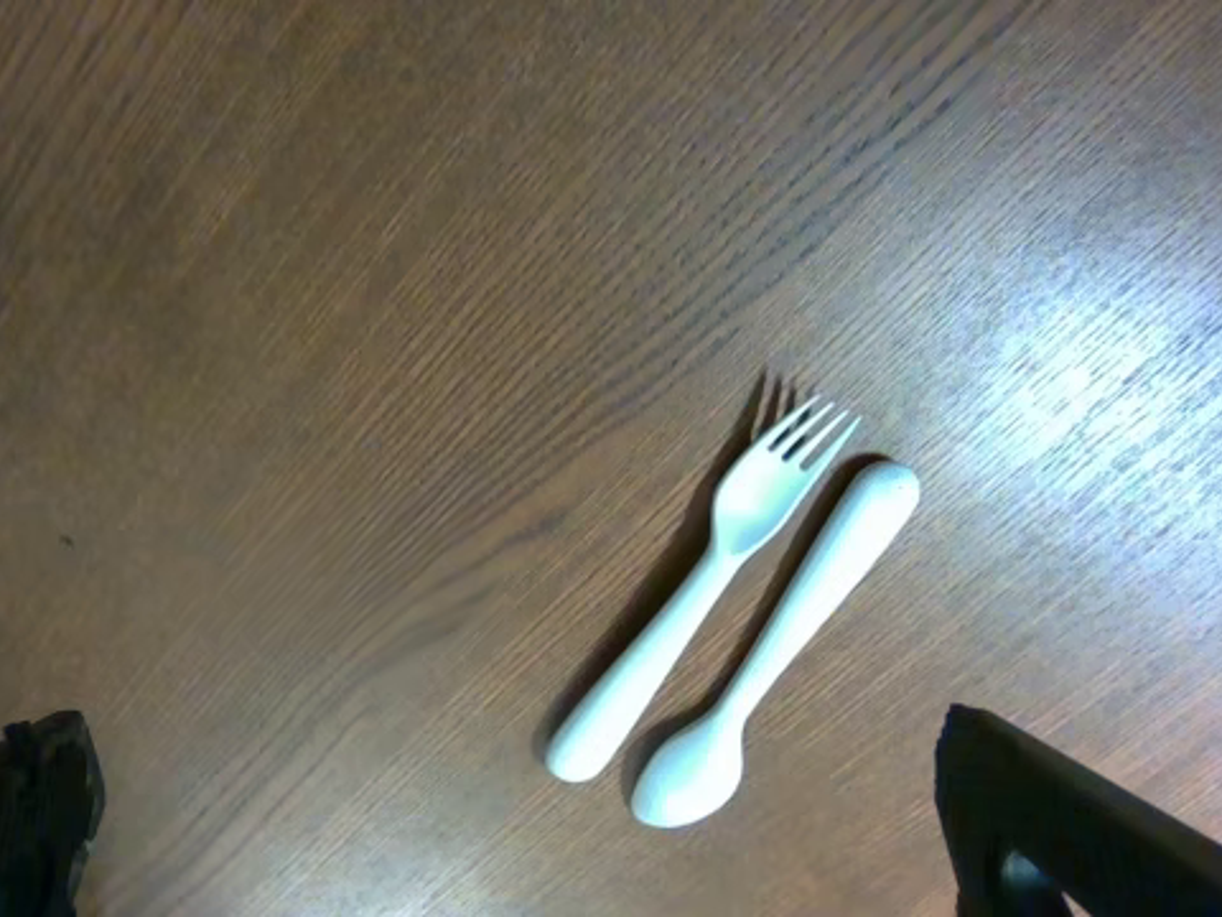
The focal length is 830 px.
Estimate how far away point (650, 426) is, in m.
0.254
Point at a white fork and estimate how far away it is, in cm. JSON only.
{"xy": [767, 482], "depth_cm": 25.4}
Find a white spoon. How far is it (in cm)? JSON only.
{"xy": [693, 767], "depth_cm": 29.1}
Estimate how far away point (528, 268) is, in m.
0.237
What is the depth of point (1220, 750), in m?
0.297
